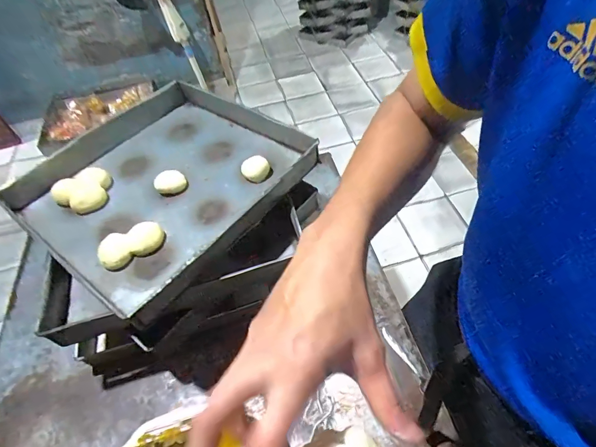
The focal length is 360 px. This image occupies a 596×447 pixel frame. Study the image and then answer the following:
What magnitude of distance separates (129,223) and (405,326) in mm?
594

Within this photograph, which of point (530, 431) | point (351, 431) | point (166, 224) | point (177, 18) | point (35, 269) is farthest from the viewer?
point (177, 18)

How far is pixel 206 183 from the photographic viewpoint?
0.777 meters

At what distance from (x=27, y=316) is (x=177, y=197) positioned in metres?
0.456

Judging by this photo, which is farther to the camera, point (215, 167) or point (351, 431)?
point (215, 167)

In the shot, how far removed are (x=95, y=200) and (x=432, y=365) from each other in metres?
0.734

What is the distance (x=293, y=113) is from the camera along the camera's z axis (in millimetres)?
2817

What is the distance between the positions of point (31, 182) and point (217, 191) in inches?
15.89

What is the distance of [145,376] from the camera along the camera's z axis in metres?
0.726

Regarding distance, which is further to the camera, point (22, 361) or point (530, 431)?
point (22, 361)

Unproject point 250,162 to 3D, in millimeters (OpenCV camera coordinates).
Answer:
(-93, -123, 737)

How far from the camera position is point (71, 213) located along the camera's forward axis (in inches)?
30.41

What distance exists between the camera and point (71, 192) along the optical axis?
791 millimetres

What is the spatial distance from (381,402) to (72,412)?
70.8 centimetres

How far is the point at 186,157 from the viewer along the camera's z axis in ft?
2.729

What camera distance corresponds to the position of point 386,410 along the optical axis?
241mm

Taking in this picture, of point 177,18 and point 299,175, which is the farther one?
point 177,18

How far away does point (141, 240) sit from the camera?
67.8 cm

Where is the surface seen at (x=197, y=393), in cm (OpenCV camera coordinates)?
(-18.4, 31.7, 69.1)

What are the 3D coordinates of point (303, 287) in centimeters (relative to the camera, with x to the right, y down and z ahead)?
(0.5, 4.5, 25.6)

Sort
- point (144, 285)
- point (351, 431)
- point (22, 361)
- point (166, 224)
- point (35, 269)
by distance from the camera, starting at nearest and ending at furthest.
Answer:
point (351, 431) → point (144, 285) → point (166, 224) → point (22, 361) → point (35, 269)

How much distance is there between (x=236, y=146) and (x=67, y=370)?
576 millimetres

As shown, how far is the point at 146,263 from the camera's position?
0.662 meters
